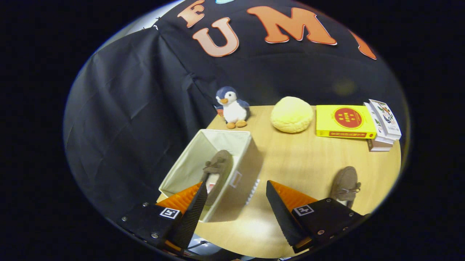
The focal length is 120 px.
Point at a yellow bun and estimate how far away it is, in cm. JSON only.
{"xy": [292, 111], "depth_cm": 39.8}
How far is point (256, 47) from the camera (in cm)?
46.5
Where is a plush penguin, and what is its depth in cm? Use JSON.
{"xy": [236, 111], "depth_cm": 57.4}
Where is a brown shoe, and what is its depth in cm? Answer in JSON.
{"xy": [218, 166], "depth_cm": 40.4}
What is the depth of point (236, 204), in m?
0.263
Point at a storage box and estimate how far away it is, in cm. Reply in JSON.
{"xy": [212, 140], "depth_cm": 43.2}
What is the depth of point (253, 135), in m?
0.545
